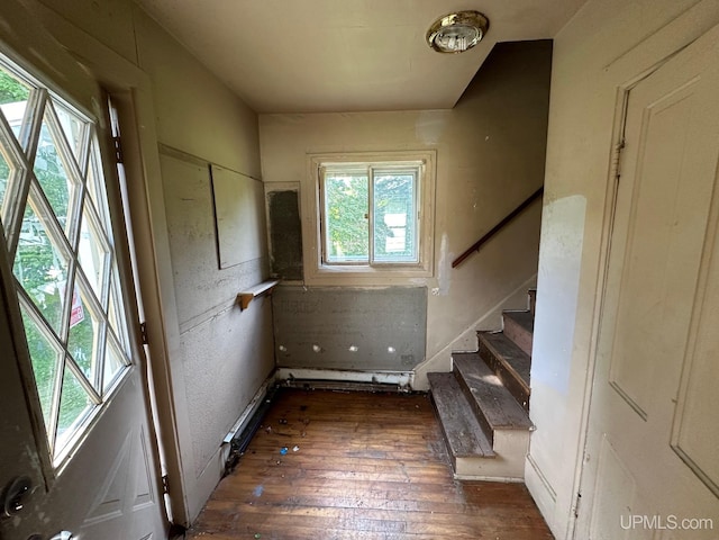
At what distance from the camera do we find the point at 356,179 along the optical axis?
2.51 meters

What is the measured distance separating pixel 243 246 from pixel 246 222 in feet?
0.64

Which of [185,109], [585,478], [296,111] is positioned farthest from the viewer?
[296,111]

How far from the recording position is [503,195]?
2.34 m

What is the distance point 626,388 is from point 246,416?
2161 millimetres

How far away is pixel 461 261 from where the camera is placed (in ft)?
7.96

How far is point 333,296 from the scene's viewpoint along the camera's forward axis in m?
2.60

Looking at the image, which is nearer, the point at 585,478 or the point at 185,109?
the point at 585,478

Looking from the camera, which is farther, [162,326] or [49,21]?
[162,326]

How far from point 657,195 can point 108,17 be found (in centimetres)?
189

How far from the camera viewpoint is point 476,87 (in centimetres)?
222

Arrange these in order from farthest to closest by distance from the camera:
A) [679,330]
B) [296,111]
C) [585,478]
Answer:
[296,111]
[585,478]
[679,330]

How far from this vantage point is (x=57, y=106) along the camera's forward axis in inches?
33.9

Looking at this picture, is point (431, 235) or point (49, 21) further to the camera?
point (431, 235)

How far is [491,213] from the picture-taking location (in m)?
2.37

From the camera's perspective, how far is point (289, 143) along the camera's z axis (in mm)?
2406

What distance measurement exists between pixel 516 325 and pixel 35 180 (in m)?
2.59

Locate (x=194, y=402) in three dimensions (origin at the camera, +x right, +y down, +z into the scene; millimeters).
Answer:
(-855, 686, 1503)

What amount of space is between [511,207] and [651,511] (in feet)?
6.43

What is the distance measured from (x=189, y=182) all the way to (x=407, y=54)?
1294 millimetres

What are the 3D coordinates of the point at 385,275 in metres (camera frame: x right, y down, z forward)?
(0.23, 0.04, 2.51)

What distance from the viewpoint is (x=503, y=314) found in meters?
2.42

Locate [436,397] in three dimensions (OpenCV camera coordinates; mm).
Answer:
(597, 989, 2244)
